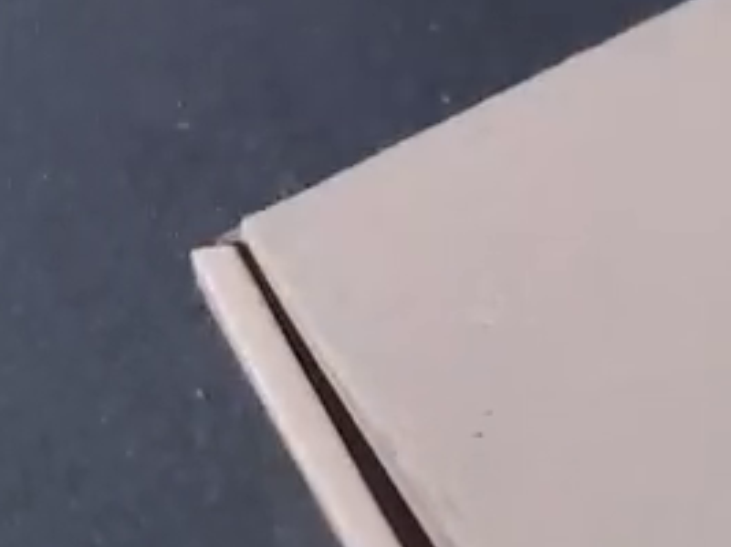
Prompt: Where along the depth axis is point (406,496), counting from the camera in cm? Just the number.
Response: 18.7

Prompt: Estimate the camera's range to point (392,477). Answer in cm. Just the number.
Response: 18.8

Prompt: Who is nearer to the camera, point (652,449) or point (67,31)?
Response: point (652,449)

